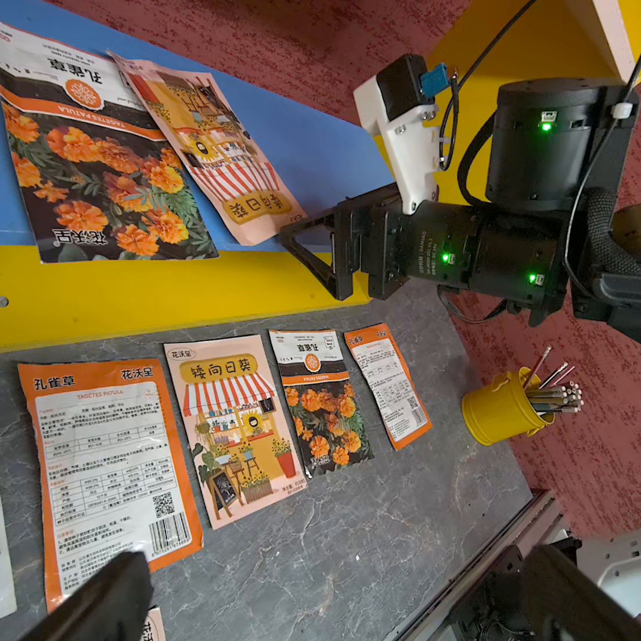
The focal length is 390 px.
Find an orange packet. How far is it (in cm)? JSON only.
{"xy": [371, 344], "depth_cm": 60.7}
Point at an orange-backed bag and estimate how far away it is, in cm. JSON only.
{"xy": [116, 489], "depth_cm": 31.3}
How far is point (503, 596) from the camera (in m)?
0.49
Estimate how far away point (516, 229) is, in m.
0.26
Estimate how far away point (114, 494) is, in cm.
31.0
